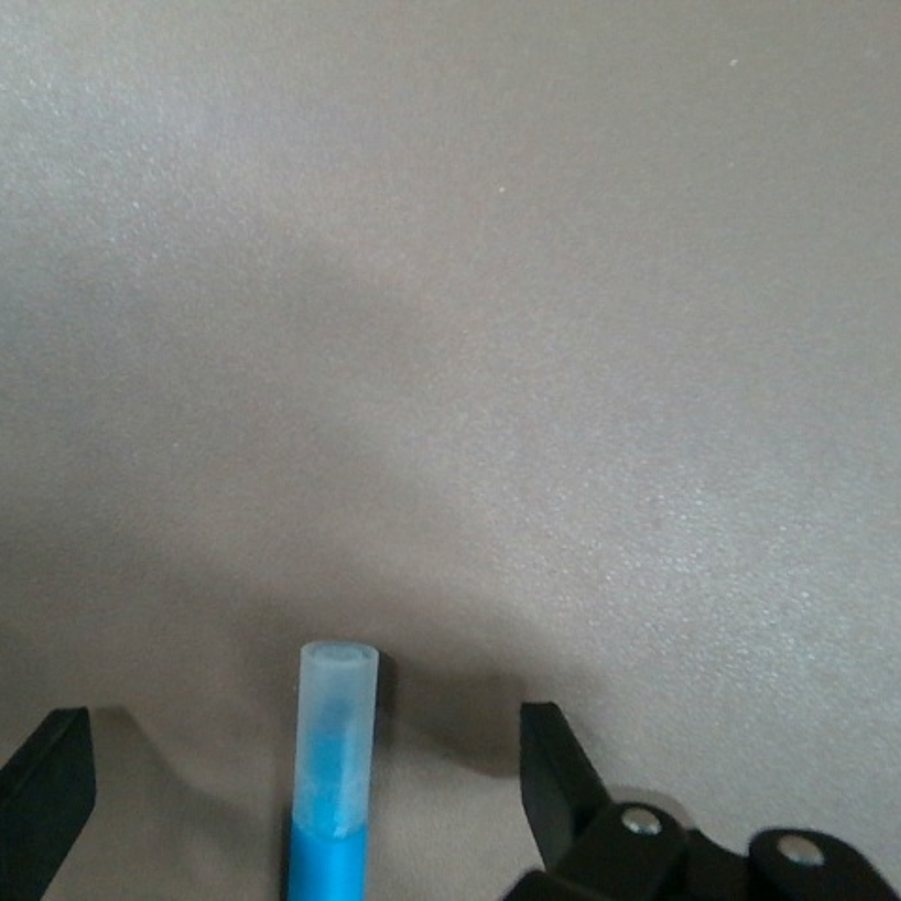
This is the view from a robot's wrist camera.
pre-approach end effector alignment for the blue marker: right by 6mm and down by 4mm
